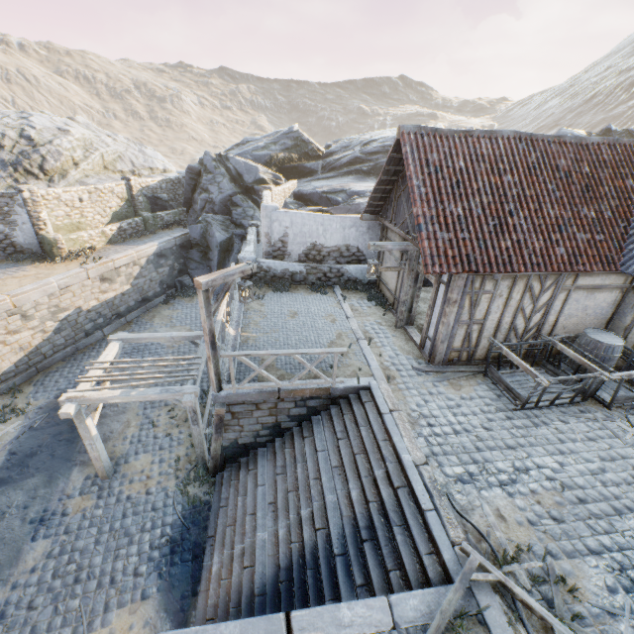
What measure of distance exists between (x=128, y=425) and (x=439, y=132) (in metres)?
13.5

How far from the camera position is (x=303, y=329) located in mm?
10734

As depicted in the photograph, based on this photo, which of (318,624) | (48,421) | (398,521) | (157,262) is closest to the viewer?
(318,624)

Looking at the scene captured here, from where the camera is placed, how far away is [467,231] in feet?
26.2

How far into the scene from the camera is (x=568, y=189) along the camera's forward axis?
29.1ft

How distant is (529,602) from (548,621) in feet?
0.79

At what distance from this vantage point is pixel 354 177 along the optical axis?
78.4 ft

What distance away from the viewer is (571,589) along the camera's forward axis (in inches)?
179

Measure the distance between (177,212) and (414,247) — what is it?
760 inches

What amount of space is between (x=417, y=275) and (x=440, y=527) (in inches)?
271

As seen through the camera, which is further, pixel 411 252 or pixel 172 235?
pixel 172 235

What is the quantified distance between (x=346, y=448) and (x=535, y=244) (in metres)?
6.98

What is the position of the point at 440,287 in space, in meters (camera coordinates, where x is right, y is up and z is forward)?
(3.36, 0.80, 8.65)

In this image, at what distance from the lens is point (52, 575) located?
283 inches

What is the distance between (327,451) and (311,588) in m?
2.66

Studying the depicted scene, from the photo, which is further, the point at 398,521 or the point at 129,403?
the point at 129,403

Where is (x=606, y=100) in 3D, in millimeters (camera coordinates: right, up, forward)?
(68041, 50827, 74438)

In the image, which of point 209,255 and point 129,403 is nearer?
point 129,403

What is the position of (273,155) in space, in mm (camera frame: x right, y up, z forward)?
(-3437, 12917, 25281)

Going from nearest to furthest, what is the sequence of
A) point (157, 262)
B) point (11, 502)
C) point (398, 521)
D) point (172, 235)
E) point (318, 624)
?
point (318, 624) < point (398, 521) < point (11, 502) < point (157, 262) < point (172, 235)

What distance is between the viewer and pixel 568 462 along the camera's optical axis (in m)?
6.54

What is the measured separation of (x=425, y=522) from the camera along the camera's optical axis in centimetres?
546

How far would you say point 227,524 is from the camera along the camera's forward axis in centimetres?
778
